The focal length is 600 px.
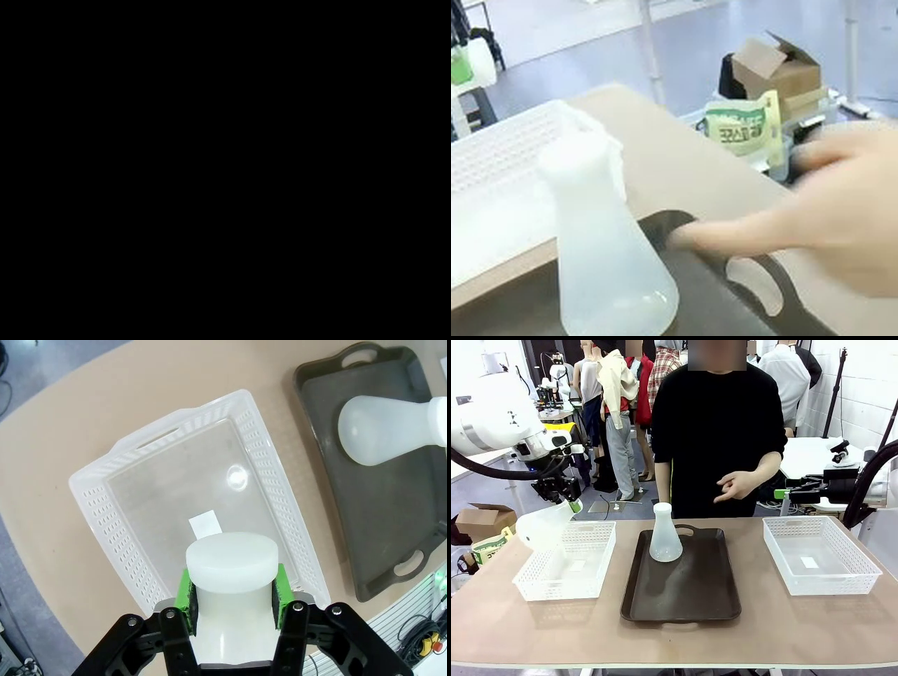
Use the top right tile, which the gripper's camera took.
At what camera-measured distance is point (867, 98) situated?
9.154ft

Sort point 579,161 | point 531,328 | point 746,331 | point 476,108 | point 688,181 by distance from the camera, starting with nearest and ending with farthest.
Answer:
point 579,161, point 746,331, point 531,328, point 688,181, point 476,108

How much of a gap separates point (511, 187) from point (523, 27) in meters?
4.949

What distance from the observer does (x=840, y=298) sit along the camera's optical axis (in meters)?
0.495

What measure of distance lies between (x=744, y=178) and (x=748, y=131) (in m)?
1.428

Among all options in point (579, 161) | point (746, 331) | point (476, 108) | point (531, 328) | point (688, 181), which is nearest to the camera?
point (579, 161)

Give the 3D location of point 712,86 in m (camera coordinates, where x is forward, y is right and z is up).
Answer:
(3.263, 0.197, 0.445)

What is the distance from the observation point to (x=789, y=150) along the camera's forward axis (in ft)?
7.524

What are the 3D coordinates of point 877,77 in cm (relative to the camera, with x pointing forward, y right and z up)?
(299.2, 104.2, 49.6)

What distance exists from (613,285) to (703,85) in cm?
291.1

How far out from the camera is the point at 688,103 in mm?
3108

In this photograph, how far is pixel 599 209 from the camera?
43.4cm

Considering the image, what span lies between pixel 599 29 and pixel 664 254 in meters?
4.303

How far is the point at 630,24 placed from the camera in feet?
15.380

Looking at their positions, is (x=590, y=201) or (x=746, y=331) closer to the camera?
(x=590, y=201)

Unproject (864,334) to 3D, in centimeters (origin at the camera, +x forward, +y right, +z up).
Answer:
(45.4, 15.3, -13.4)

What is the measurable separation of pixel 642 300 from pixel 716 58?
3.282 m

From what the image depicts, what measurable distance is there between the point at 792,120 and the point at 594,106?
148.9cm

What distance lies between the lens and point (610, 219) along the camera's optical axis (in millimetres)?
441

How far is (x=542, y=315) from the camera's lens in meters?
0.540

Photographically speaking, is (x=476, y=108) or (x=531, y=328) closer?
(x=531, y=328)

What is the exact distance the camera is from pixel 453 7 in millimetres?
588

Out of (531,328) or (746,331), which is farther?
(531,328)
